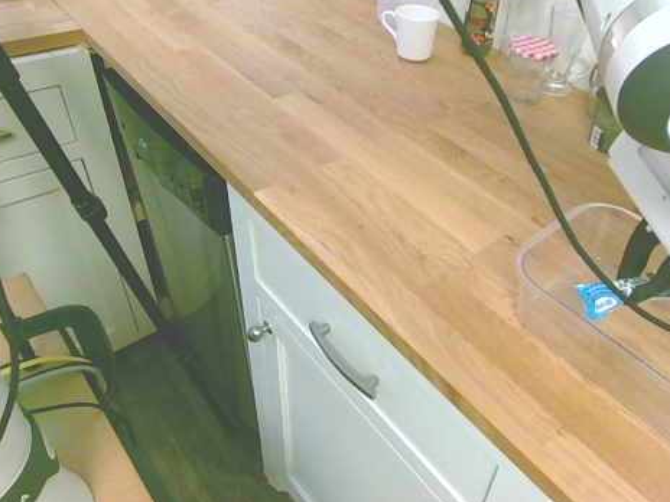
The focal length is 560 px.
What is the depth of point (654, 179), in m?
0.473
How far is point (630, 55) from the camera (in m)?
0.313
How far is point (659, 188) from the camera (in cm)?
46.9
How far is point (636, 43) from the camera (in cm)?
31.1
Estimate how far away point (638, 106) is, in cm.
31.4
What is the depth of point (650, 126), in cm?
31.8
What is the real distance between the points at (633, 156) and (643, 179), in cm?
2.3
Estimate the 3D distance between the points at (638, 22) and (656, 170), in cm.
19.1
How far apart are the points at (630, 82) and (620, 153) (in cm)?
21.0
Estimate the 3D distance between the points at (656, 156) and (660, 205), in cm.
4.1
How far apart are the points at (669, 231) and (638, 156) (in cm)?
6.9
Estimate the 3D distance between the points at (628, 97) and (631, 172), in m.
0.199
